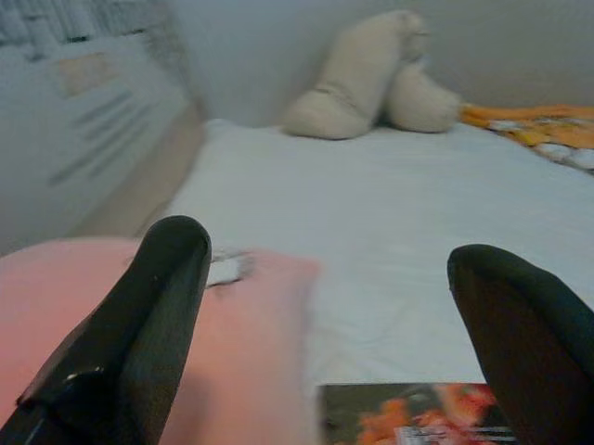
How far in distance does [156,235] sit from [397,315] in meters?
0.35

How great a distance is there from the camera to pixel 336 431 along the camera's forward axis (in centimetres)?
27.7

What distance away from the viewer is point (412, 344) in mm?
364

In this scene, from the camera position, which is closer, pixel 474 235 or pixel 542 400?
pixel 542 400

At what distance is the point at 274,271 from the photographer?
0.28 m

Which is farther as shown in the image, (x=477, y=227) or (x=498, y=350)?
(x=477, y=227)

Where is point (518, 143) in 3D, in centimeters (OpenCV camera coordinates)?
(55.3, -20.3, 95.1)

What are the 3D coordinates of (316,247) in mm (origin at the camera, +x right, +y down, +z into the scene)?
(22, 35, 523)

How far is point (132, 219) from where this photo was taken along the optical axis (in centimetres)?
51.9

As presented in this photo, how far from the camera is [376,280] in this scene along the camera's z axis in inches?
18.06

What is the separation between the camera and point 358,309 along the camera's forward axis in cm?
41.0

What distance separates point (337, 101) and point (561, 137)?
0.60m

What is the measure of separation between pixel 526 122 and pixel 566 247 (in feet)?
2.46

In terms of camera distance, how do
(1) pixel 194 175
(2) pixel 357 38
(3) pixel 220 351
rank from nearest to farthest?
(3) pixel 220 351, (1) pixel 194 175, (2) pixel 357 38

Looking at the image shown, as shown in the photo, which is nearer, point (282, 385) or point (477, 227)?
point (282, 385)

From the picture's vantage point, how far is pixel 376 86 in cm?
99.0

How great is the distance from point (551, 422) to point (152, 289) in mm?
75

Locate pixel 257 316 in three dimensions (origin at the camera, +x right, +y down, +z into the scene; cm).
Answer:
(-2.5, 5.5, 22.3)

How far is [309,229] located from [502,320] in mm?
489

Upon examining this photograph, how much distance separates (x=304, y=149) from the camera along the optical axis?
900mm

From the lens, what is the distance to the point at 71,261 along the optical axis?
23.9 centimetres

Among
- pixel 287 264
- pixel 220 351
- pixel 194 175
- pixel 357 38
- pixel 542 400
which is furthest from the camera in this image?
pixel 357 38

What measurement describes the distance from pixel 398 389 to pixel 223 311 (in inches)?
7.09
